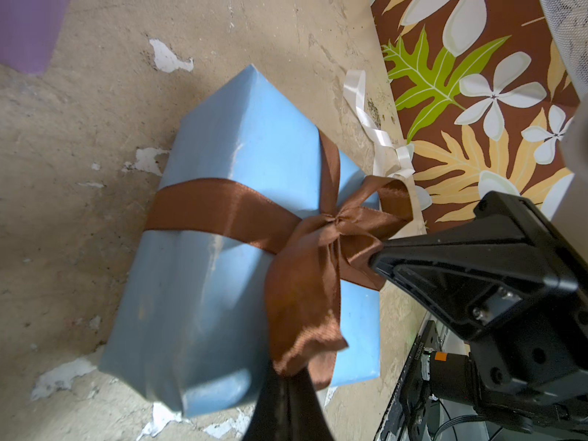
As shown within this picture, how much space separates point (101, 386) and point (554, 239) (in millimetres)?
246

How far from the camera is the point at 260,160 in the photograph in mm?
106

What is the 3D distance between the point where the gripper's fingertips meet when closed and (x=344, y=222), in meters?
0.069

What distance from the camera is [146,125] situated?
0.491 ft

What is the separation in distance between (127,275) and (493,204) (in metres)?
0.225

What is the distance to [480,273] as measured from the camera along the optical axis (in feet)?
0.438

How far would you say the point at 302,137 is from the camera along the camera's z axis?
5.09 inches

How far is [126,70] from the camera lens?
146mm

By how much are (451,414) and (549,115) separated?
549 millimetres

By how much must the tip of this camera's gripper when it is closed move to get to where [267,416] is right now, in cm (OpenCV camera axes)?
(-0.5, -0.4, -3.4)

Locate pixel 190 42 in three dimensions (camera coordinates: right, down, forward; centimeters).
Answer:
(-7.8, -12.6, 18.4)

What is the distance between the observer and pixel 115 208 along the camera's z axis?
130mm

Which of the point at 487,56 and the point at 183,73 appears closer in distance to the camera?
the point at 183,73

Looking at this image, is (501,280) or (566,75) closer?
(501,280)

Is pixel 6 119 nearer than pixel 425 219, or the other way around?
pixel 6 119

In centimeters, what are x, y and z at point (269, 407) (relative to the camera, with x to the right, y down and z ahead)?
(-0.7, 4.5, 6.5)

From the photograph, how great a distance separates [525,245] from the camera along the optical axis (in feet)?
0.434

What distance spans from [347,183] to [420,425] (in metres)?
0.386

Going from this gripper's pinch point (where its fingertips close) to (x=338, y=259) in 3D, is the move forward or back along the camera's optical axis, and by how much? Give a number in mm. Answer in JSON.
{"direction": "forward", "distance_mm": 29}

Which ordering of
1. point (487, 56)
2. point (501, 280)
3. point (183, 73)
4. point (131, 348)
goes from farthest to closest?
point (487, 56), point (183, 73), point (501, 280), point (131, 348)

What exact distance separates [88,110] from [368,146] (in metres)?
0.367

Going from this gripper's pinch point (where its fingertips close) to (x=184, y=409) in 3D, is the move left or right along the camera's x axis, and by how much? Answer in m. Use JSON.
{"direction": "left", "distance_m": 0.032}

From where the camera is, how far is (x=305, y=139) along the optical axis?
131 millimetres

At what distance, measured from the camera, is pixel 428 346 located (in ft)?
1.427

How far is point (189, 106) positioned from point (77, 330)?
0.141 metres

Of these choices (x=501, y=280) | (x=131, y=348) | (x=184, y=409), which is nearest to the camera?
(x=184, y=409)

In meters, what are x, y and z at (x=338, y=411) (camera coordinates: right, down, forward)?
(0.043, 0.174, 0.243)
